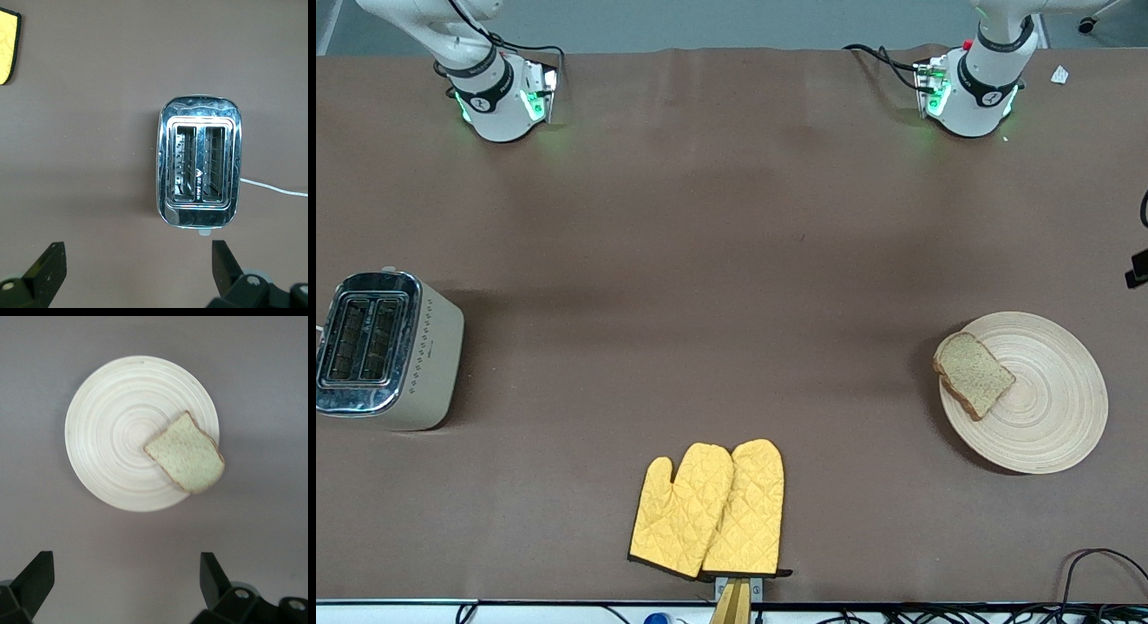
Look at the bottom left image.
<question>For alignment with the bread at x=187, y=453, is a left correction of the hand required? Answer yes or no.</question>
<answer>No</answer>
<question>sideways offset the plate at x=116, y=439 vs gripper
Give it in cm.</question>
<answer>4.6 cm left</answer>
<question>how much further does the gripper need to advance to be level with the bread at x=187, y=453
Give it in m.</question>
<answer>0.334 m</answer>
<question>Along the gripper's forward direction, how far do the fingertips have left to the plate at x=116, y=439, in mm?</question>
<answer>361 mm</answer>
